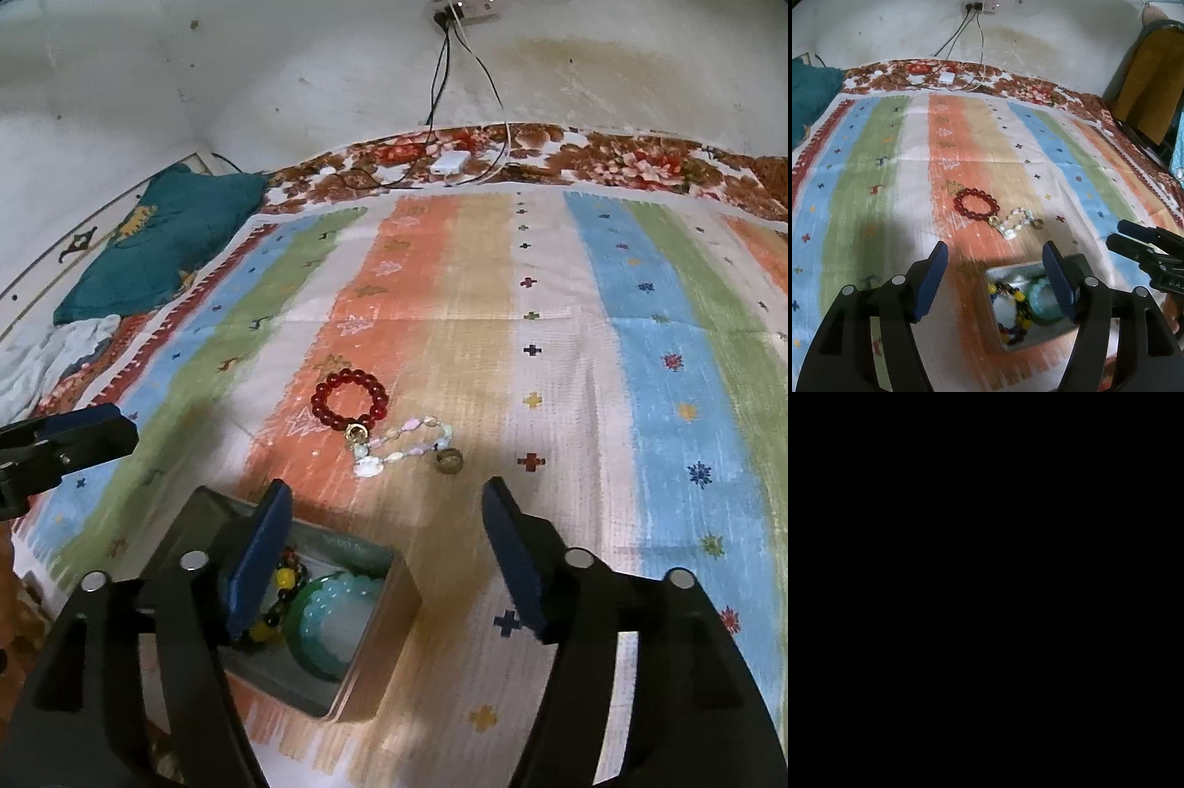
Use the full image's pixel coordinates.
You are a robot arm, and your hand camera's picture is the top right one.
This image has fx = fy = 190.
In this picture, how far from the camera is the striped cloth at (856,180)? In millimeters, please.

about 279 mm

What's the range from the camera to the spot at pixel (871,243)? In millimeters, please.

about 216 mm

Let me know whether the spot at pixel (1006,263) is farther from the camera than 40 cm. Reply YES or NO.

NO

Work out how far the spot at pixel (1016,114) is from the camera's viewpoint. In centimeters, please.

about 63 cm

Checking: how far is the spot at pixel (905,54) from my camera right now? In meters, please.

about 0.69 m

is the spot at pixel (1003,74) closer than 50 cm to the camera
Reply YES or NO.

NO

